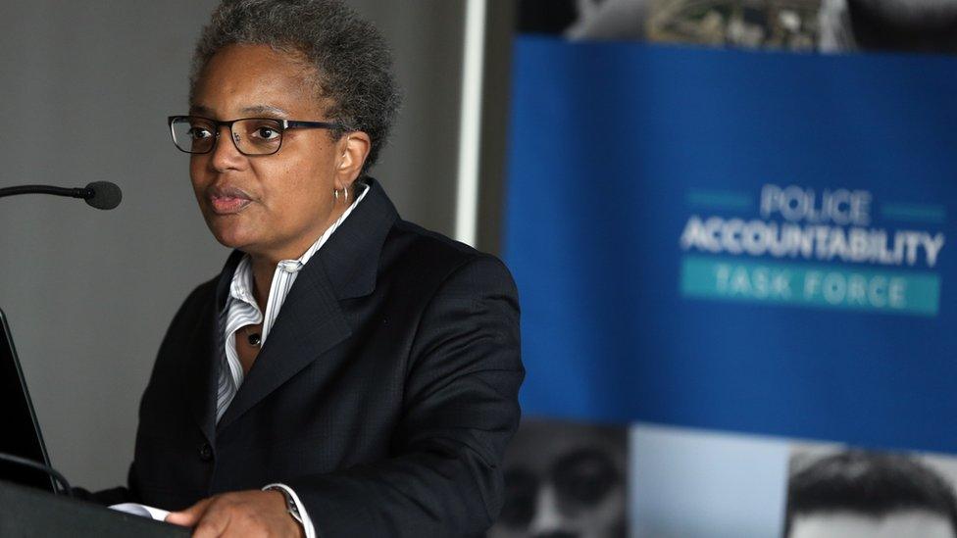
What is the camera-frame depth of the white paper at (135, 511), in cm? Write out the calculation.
Opposite edges: (109, 506), (166, 519)
True size parallel to the image plane ≈ 5.2 cm
Apparent size = √((166 - 109)² + (519 - 506)²) = 58 px
Focal length ≈ 4340 px
Depth = focal length × true size / apparent size = 4340 × 5.2 / 58 = 389.1 cm
